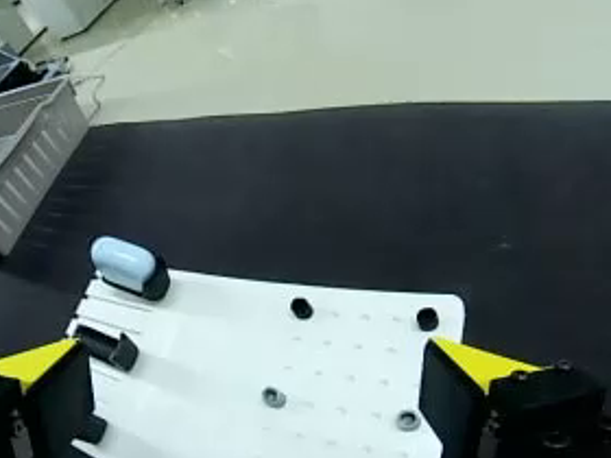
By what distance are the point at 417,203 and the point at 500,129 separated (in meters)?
0.10

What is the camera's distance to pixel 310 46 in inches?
76.08

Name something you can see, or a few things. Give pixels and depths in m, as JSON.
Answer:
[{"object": "case", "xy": [125, 262], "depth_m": 0.305}, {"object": "board", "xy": [324, 432], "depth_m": 0.245}]

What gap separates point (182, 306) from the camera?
1.074 ft

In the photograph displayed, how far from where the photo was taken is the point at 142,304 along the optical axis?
0.34 metres

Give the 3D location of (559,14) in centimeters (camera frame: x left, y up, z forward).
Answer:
(-106.4, 84.5, 153.6)

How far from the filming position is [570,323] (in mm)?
238

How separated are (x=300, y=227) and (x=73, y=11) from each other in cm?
377.3

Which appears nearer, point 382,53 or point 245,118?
point 245,118

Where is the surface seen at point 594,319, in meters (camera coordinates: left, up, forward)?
(-0.172, -0.057, 0.233)

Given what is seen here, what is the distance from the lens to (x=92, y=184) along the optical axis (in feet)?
1.55

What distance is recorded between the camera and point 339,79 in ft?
5.64

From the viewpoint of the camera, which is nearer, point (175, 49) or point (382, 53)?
point (382, 53)

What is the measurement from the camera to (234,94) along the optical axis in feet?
6.22

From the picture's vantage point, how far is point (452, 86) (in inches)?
58.84

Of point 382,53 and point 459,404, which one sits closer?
point 459,404

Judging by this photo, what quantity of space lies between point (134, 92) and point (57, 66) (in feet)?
3.25

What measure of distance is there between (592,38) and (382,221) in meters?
1.65
